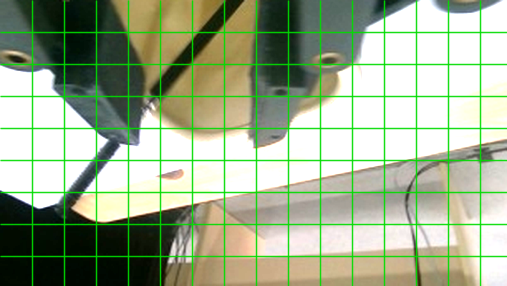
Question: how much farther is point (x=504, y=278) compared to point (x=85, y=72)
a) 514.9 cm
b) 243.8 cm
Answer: b

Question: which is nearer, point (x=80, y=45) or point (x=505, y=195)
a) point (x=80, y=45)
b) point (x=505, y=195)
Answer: a

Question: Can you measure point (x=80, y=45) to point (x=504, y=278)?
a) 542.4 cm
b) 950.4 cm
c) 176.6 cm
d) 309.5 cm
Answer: d

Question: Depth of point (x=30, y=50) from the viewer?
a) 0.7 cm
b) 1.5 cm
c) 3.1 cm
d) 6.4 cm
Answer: d

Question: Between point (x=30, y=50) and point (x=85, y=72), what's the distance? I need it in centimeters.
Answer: 1.1 cm

